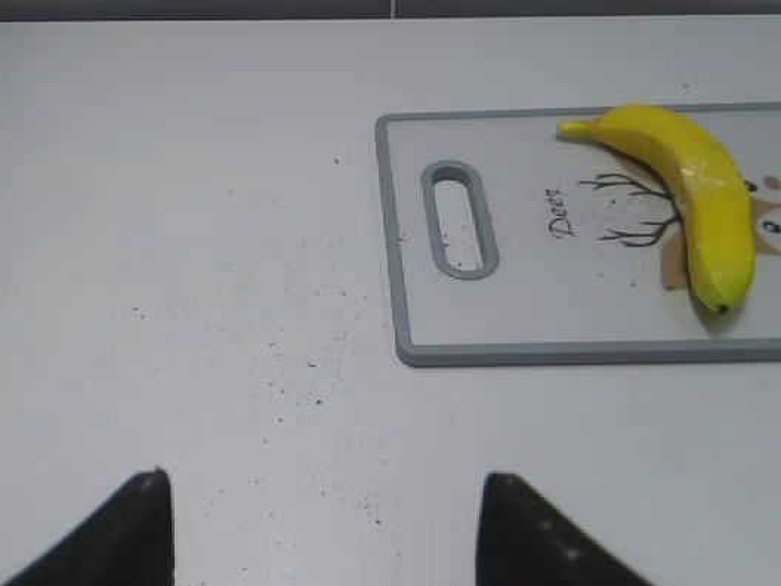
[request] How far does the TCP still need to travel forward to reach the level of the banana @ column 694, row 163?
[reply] 356 mm.
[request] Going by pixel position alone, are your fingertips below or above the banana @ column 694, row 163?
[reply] Below.
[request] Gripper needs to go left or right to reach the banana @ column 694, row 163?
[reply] Right.
